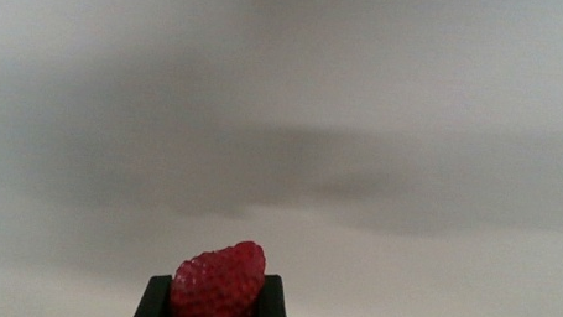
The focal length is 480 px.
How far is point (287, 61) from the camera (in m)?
0.179
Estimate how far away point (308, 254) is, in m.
0.227
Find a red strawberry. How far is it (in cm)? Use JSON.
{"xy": [214, 290], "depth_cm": 13.5}
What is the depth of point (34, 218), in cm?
26.2
